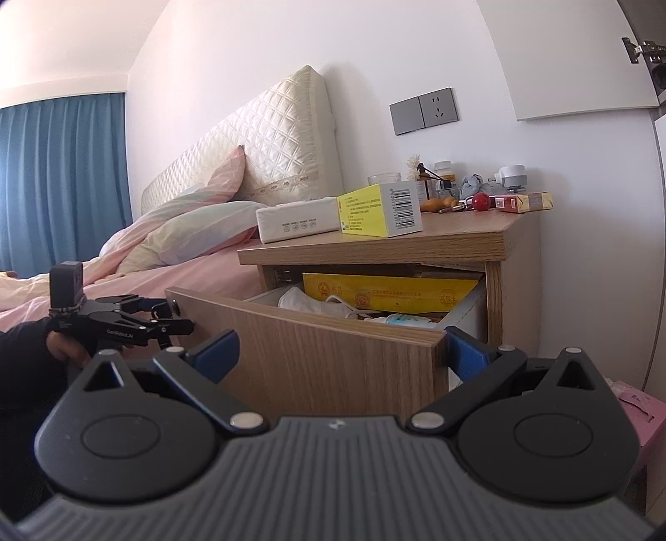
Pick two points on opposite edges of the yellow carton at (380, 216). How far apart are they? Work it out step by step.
Physical size ~ 5.0 cm
Endpoints: (375, 184), (383, 236)
Size in pixels = sqrt((383 - 375)**2 + (236 - 184)**2) = 53 px
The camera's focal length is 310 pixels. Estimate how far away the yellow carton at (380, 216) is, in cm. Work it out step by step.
Depth = focal length * physical size / size in pixels = 310 * 5.0 / 53 = 29.2 cm
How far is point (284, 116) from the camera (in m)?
0.789
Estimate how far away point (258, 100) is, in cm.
86.2
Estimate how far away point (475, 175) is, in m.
0.576
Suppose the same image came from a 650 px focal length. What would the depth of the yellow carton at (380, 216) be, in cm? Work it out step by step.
Depth = focal length * physical size / size in pixels = 650 * 5.0 / 53 = 61.3 cm
